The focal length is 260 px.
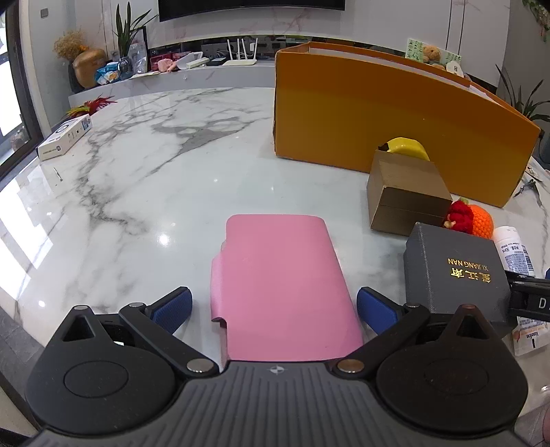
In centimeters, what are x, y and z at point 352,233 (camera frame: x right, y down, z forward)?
(6.3, 0.6, 18.1)

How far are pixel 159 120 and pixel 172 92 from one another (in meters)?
0.215

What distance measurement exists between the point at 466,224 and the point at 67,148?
551 mm

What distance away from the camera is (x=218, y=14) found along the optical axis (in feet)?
4.400

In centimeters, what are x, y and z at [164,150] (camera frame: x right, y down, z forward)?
(-13.0, -9.4, 28.9)

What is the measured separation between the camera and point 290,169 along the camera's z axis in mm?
244

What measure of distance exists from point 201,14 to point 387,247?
6.733 feet

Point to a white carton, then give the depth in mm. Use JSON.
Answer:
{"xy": [65, 136], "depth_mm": 324}

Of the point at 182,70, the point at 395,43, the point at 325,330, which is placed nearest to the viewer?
the point at 325,330

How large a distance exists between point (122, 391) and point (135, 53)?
2.435 metres

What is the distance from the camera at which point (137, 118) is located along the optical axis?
0.399 meters

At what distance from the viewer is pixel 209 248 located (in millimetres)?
174

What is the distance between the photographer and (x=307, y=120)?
0.220 meters

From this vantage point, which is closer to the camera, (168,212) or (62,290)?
(62,290)

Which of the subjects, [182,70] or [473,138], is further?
[182,70]

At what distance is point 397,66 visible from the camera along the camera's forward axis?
303 mm

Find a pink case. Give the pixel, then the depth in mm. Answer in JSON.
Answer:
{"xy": [282, 285], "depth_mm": 125}

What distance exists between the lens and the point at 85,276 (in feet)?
0.499

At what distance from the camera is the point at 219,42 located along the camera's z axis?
1519 millimetres
